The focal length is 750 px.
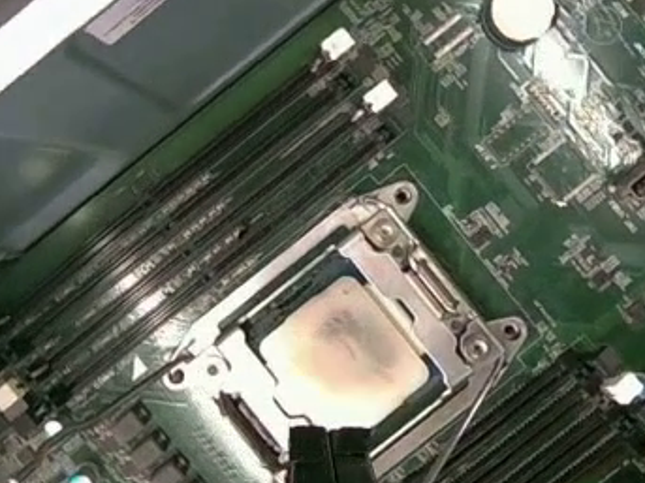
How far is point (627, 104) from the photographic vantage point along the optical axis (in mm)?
242

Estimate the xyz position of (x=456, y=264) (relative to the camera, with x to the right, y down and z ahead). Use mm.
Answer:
(43, 7, 245)

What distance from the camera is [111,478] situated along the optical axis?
24.8 centimetres

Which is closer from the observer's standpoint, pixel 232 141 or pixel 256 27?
pixel 256 27

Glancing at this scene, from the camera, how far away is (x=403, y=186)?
0.795 ft

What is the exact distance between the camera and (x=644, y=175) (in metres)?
0.23

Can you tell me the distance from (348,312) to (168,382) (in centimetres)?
6.3

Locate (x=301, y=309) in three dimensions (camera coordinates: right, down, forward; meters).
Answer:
(-0.007, 0.021, 0.237)

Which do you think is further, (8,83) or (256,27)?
(256,27)

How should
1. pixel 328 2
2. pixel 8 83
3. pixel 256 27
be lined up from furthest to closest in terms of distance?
pixel 328 2 → pixel 256 27 → pixel 8 83

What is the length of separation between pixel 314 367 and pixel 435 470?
52 mm

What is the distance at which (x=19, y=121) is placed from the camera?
14.2 cm

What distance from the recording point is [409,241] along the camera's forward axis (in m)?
0.24

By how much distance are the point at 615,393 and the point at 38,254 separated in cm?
18.5

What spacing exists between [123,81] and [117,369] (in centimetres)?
11.5

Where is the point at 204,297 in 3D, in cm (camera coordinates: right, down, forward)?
(-3.9, 1.8, 24.4)

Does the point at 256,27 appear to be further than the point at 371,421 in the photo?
No

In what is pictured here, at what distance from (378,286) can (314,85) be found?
0.07 metres

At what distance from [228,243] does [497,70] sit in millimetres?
103

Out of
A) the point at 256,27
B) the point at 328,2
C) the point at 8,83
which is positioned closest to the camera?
the point at 8,83

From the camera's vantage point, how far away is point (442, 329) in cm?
23.9

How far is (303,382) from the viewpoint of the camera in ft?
0.78

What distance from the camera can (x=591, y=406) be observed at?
24.3 cm
